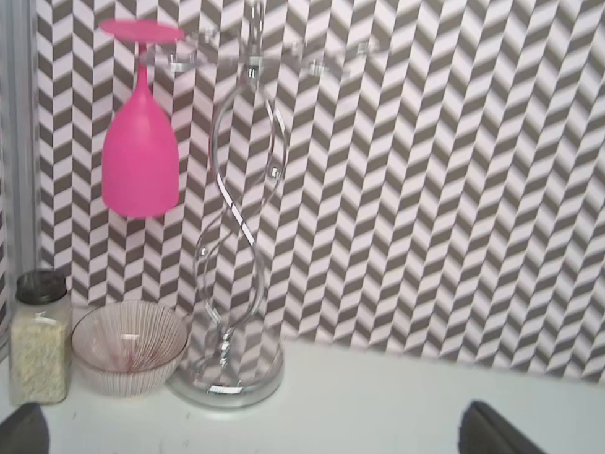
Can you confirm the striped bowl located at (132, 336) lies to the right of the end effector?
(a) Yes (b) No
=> b
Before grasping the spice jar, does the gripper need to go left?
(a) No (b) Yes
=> b
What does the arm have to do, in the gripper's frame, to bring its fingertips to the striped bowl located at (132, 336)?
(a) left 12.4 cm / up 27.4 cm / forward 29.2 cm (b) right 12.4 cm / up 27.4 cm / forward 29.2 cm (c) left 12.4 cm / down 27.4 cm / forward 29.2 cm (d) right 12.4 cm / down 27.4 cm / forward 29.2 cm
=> c
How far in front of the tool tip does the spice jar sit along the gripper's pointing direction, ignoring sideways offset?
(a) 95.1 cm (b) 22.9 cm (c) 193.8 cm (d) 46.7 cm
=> b
